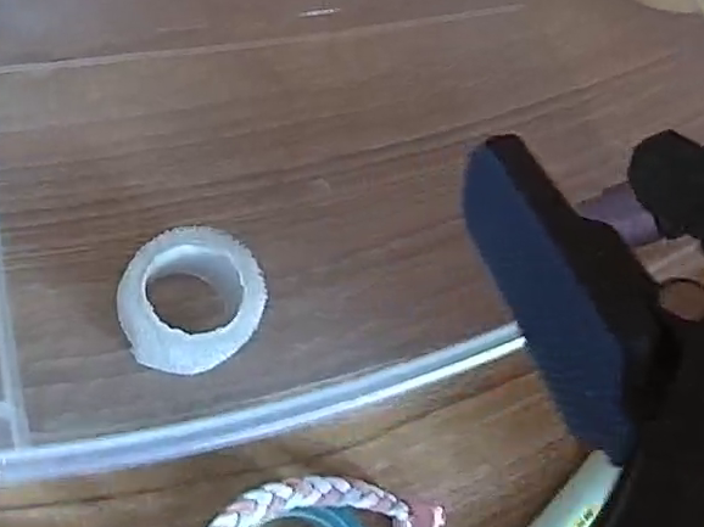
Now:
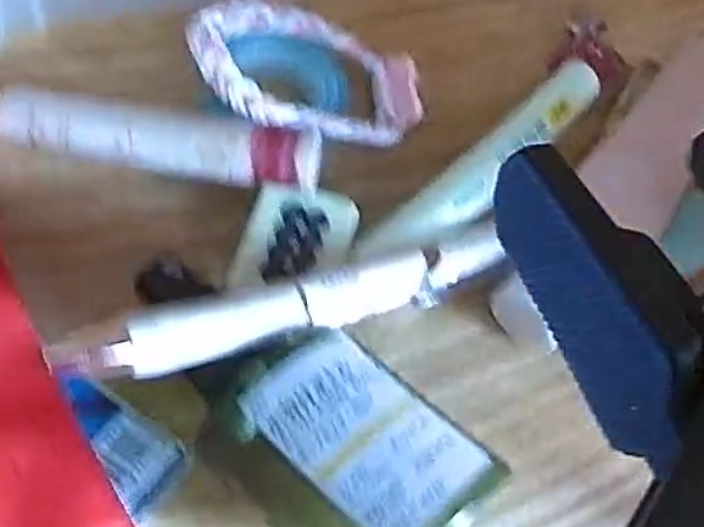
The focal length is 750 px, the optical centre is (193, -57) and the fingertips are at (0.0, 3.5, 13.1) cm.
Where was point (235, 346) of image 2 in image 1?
out of view
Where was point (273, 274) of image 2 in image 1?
out of view
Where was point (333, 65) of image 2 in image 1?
[353, 526]
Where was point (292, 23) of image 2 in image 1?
[311, 494]
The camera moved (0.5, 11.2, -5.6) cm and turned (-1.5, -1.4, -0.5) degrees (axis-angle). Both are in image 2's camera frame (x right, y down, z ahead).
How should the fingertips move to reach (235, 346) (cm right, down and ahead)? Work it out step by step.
Match in image 1: out of view, so can't triangulate
Depth ≈ 13.0 cm
Right of the camera ≈ 0.8 cm
Down from the camera ≈ 7.8 cm
Offset = (right, down, depth) - fingertips = (0.8, 7.8, 13.0) - (0.0, 3.5, 13.1) = (0.8, 4.3, -0.1) cm
If I closed now, would that point be between the fingertips? no
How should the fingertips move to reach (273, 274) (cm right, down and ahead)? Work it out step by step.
Match in image 1: out of view, so can't triangulate
Depth ≈ 16.1 cm
Right of the camera ≈ 1.9 cm
Down from the camera ≈ 7.7 cm
Offset = (right, down, depth) - fingertips = (1.9, 7.7, 16.1) - (0.0, 3.5, 13.1) = (1.9, 4.2, 3.0) cm
If I closed now, would that point be between the fingertips? no
